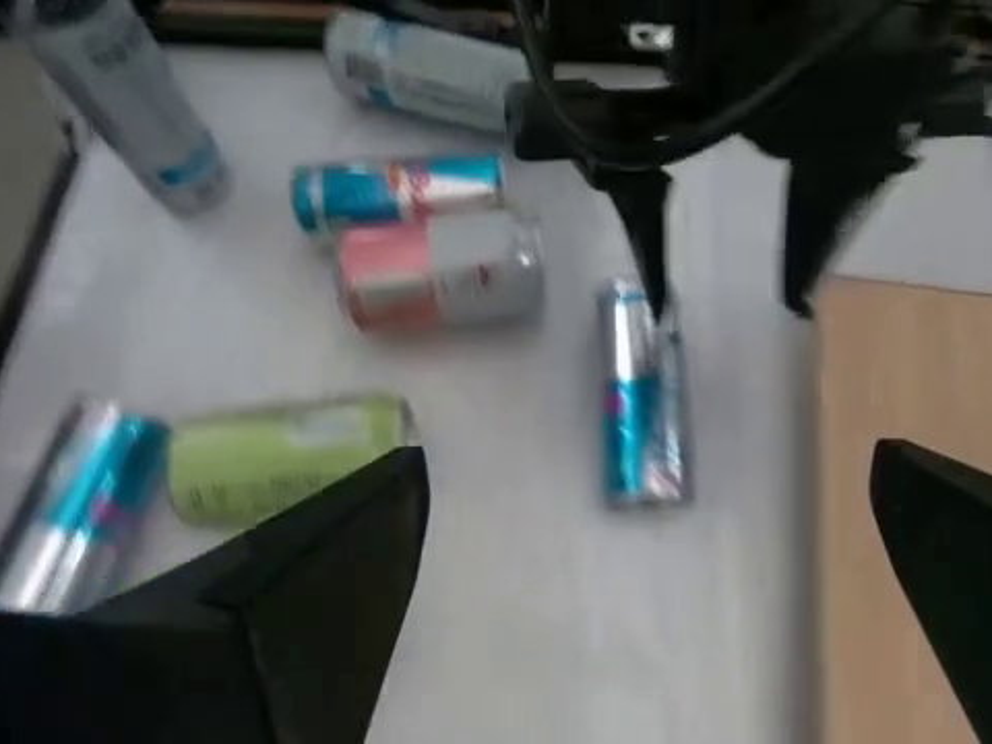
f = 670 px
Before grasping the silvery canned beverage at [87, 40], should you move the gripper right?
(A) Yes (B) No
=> (B) No
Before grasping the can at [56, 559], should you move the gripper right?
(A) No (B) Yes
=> (A) No
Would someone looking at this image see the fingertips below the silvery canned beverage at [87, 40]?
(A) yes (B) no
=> (A) yes
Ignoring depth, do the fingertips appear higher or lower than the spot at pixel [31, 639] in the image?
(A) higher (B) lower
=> (A) higher
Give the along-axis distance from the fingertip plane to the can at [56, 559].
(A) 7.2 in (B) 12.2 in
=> (A) 7.2 in
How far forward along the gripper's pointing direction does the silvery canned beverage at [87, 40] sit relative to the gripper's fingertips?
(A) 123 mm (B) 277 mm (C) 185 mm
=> (B) 277 mm
